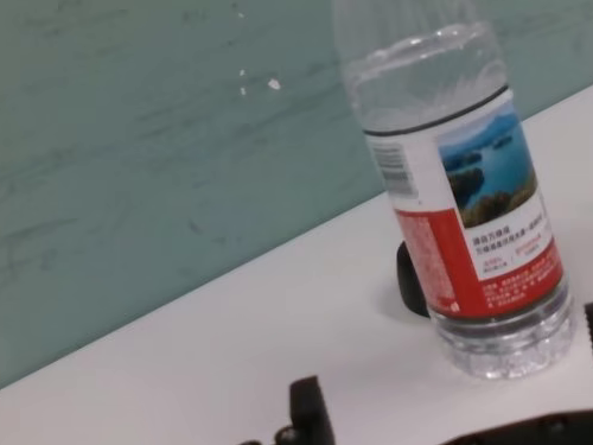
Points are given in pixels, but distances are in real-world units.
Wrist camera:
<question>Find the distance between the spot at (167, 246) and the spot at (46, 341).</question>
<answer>112 mm</answer>
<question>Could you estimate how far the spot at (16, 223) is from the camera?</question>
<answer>510 mm</answer>
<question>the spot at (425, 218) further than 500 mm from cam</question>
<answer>no</answer>
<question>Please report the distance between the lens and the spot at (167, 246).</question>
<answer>555 mm</answer>
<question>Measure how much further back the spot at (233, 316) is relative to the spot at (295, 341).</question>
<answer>66 mm</answer>
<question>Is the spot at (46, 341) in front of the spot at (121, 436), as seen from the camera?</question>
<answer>no</answer>
